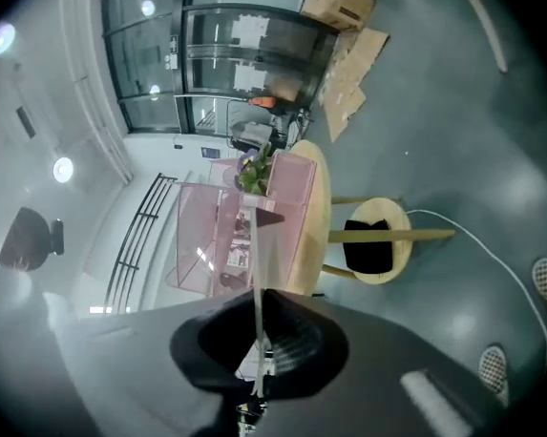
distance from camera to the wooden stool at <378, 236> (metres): 0.38
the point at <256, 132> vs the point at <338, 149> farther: point at <256, 132>
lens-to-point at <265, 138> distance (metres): 2.55
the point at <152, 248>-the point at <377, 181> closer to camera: point at <377, 181>
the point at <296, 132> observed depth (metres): 2.45
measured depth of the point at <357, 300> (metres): 0.85
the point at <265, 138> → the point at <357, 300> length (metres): 2.78
